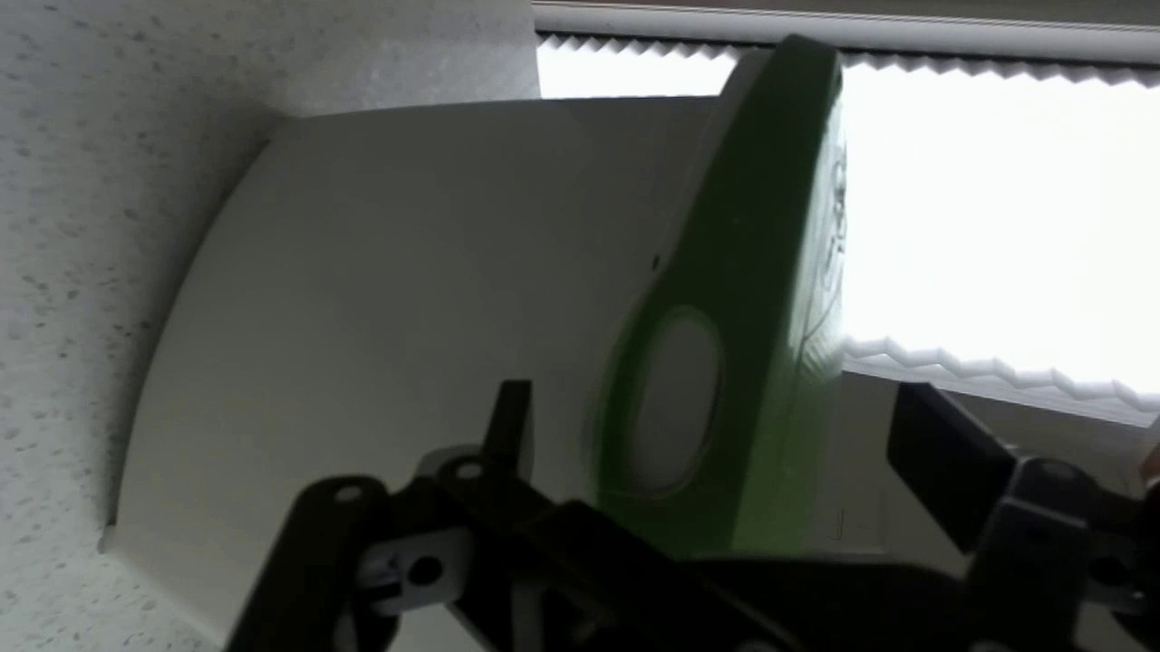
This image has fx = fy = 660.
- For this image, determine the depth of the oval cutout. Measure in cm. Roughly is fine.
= 16
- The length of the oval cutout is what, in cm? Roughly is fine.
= 4
